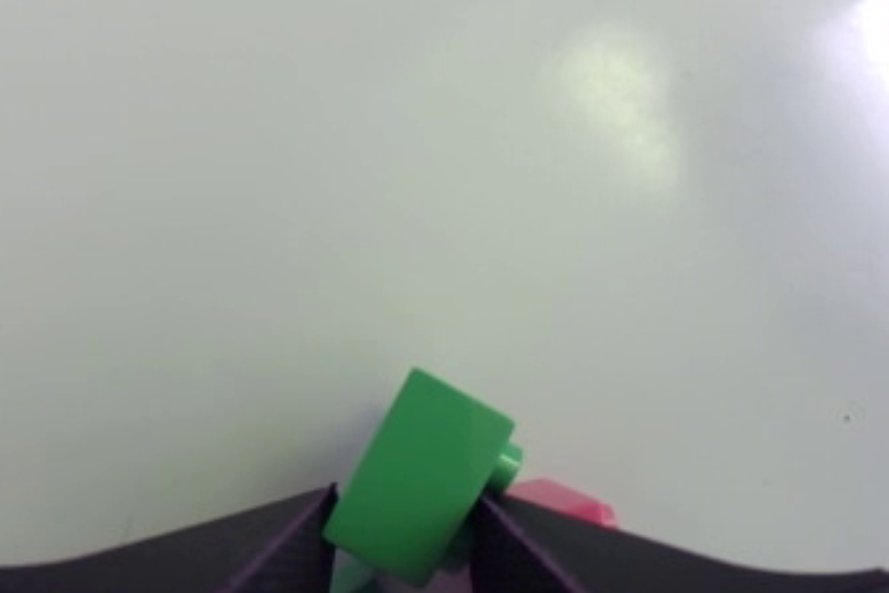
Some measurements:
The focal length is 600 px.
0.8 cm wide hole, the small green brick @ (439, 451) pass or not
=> no
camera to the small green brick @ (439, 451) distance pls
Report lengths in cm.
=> 9.6
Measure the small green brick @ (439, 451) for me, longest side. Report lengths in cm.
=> 3.1
